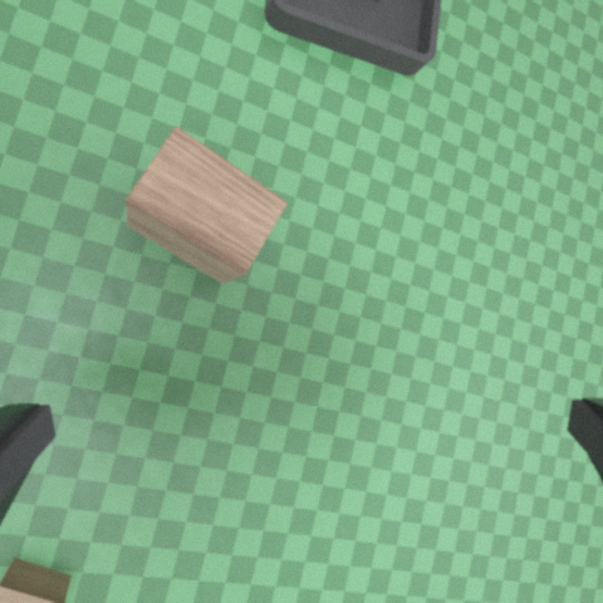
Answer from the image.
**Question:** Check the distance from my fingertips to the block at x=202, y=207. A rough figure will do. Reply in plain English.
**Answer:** From the fingertips, the distance to the block at x=202, y=207 comes to 150 mm.

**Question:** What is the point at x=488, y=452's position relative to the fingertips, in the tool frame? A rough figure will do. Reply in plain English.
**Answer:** Getting the fingertips onto the point at x=488, y=452 requires moving 122 mm right, 157 mm down and 208 mm forward.

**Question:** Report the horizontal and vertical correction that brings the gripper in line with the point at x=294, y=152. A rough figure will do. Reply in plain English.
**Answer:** For a straight-on approach to the point at x=294, y=152, shift the end effector 11 mm left and 43 mm up.

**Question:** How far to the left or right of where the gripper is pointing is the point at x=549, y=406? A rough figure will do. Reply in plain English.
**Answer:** The left/right displacement of the point at x=549, y=406 relative to the tool tip is 175 mm right.

